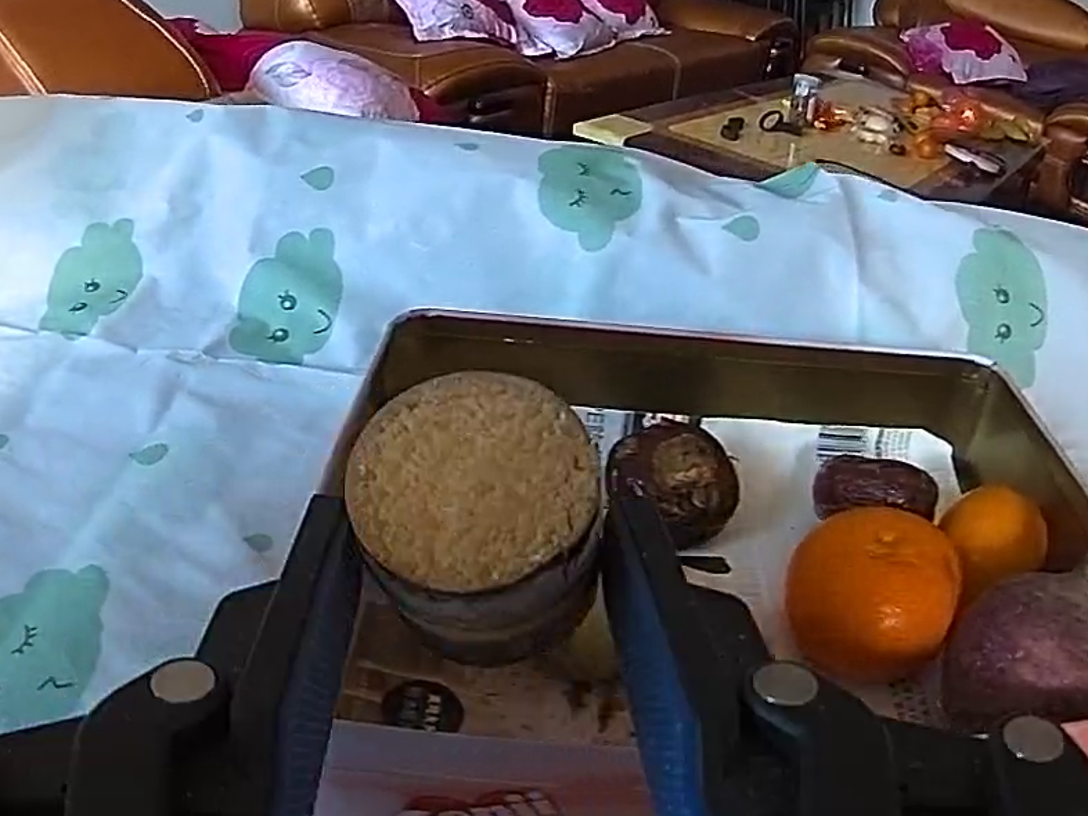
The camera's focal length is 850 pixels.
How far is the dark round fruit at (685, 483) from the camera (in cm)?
24.3
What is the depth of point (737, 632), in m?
0.083
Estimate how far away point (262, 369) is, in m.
0.301
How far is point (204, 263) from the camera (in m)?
0.343
